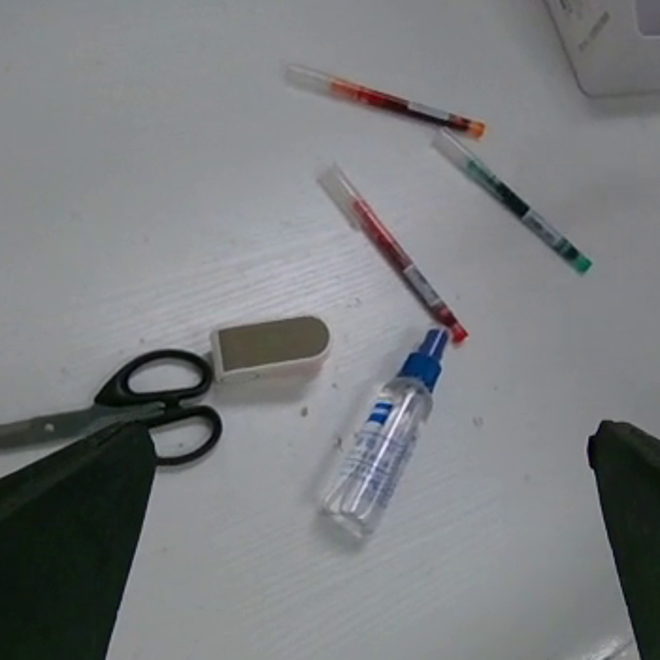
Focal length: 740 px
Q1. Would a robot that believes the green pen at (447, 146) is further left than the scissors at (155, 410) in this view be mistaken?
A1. yes

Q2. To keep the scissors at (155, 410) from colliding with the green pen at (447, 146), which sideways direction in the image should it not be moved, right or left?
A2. right

